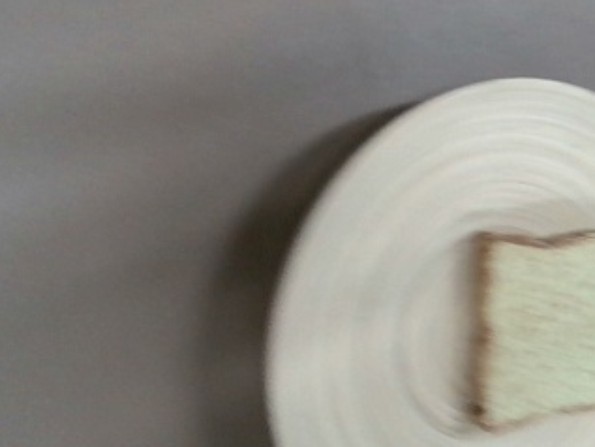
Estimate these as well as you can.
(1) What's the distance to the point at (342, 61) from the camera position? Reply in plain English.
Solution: I'd estimate 39.5 cm.
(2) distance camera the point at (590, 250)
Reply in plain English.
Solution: The depth is 42.0 cm.
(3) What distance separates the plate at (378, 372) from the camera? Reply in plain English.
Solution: It's about 39.8 cm away.
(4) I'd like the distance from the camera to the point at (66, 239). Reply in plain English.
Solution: 35.4 cm or so.
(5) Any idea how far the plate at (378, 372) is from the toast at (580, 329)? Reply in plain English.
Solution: My estimate is 13.1 cm.
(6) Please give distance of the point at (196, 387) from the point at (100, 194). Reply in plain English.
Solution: It comes to 10.9 cm.
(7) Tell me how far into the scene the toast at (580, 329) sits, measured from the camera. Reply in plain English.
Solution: 42.3 cm from the camera.
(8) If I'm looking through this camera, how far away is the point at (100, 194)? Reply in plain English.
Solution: It's roughly 35.8 cm from the lens.
